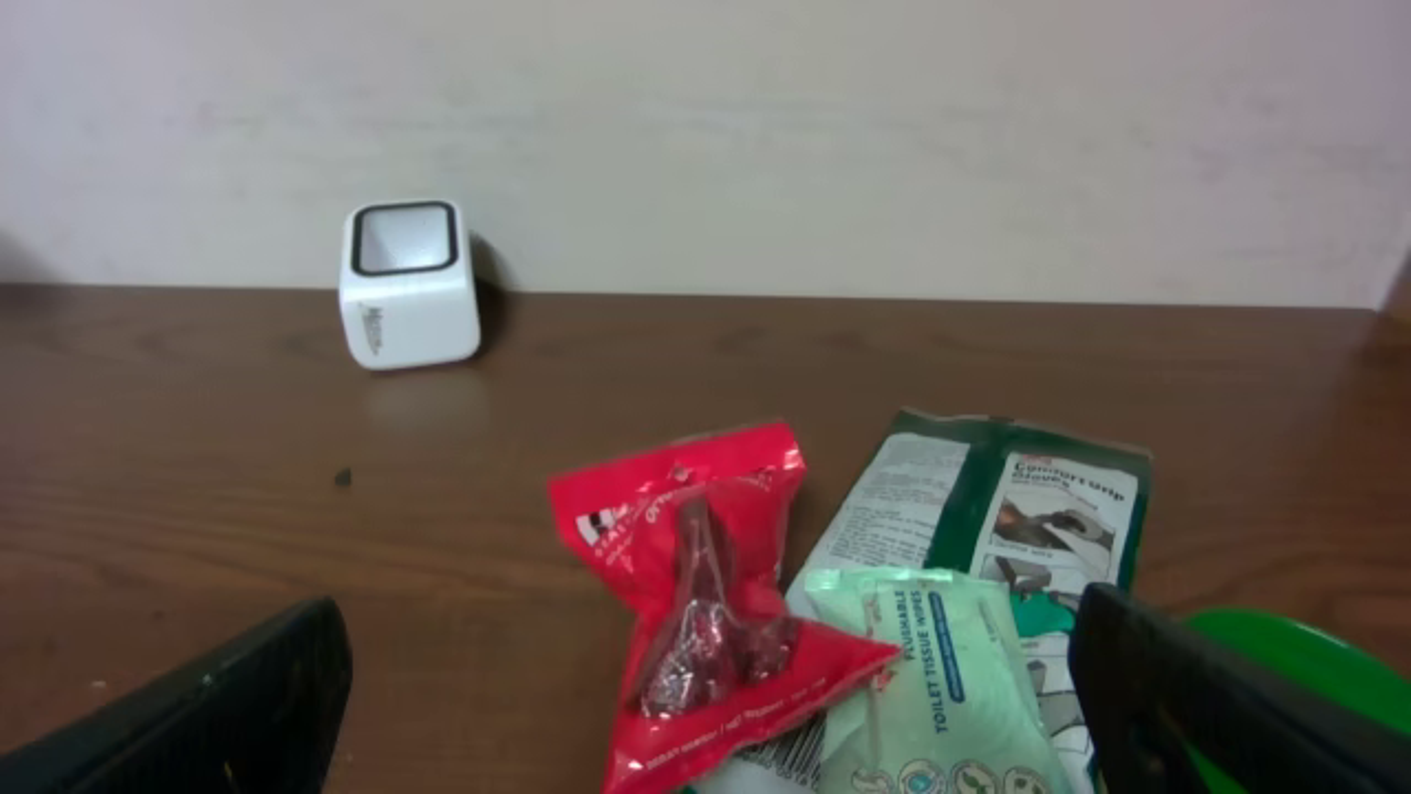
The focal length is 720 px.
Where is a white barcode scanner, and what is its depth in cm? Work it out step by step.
Pixel: (408, 281)
Opposite edges: (337, 292), (475, 278)
Size in pixels = √((475 − 337)² + (292 − 278)²) = 139 px
True size ≈ 8.8 cm
Distance from the camera = focal length × true size / size in pixels = 720 × 8.8 / 139 = 45.6 cm
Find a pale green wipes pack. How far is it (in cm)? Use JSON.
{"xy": [938, 676], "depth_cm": 23.8}
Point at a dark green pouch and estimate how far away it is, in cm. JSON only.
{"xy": [1004, 508], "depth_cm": 33.4}
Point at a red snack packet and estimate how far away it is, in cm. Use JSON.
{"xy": [704, 585], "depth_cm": 24.9}
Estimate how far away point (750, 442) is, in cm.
32.7
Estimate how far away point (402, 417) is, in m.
0.45
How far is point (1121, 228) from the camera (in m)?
0.56
